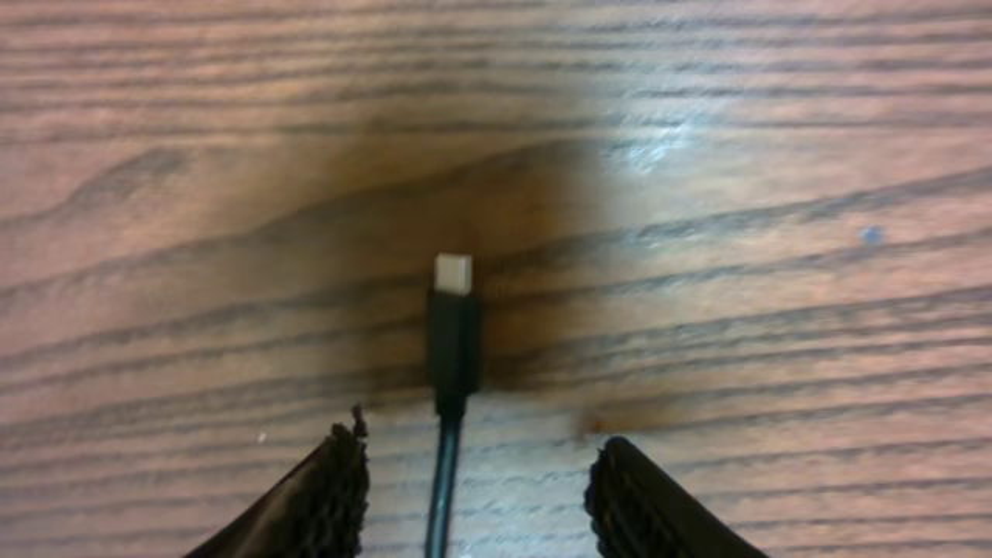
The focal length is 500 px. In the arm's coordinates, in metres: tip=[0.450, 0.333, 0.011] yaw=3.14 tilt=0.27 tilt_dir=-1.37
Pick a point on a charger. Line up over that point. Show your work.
Charger: pixel (451, 334)
Going straight down, the gripper lands at: (494, 429)
Error right in the picture ≈ -0.009 m
Error up in the picture ≈ 0.021 m
Picture right, in the arm's axes = (cos(yaw), sin(yaw)) = (cos(3.14), sin(3.14)) = (-1.000, 0.002)
Picture up, in the arm's axes = (-sin(yaw), cos(yaw)) = (-0.002, -1.000)
Move = error right × picture right + error up × picture up = -0.009 × (-1.000, 0.002) + 0.021 × (-0.002, -1.000) = (0.009, -0.021) m
New position = tip + move = (0.450, 0.333) + (0.009, -0.021) = (0.459, 0.312) m
Length of the move = √(0.009² + (-0.021)²) = 0.023 m
Already lined up (within 0.02 m)? 0.023 ≥ 0.02, so no
